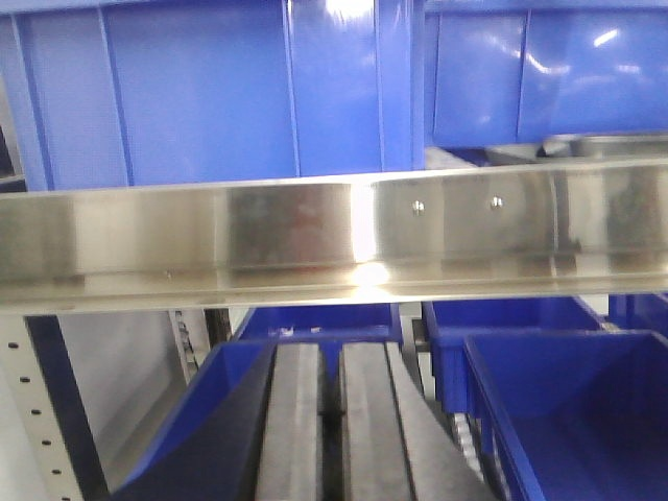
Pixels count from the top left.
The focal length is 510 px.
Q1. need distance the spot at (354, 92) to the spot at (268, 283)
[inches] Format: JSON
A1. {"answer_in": 6.2}

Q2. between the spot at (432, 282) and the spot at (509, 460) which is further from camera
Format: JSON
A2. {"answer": "spot at (509, 460)"}

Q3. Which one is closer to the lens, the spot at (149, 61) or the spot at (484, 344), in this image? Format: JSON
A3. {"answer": "spot at (149, 61)"}

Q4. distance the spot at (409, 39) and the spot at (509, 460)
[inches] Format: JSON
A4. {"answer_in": 22.2}

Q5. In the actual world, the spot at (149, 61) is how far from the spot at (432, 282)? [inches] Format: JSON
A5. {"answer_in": 10.6}

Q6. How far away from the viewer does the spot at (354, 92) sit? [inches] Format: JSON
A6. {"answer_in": 15.1}

